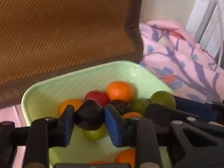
The breadth of the dark purple plum at (x=88, y=116) is about 2.2 cm.
For the dark purple plum at (x=88, y=116) versus the light green basin at (x=45, y=93), the deeper object is the light green basin.
